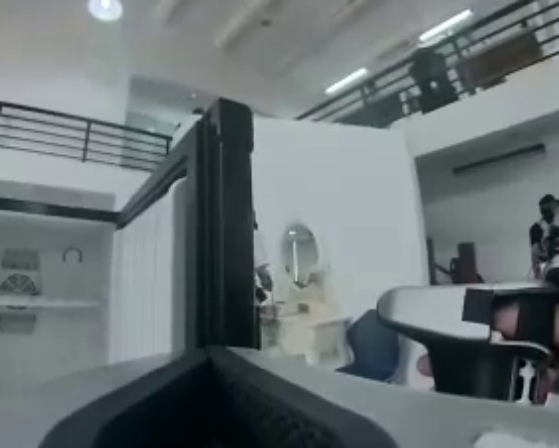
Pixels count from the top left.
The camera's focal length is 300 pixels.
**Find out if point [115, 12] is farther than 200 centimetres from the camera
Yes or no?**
yes

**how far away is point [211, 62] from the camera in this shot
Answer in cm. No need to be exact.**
611 centimetres

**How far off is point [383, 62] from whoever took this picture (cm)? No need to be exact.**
654 centimetres

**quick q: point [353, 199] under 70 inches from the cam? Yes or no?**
no

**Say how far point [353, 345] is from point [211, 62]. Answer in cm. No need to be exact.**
636 centimetres

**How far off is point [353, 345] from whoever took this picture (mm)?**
2189 millimetres

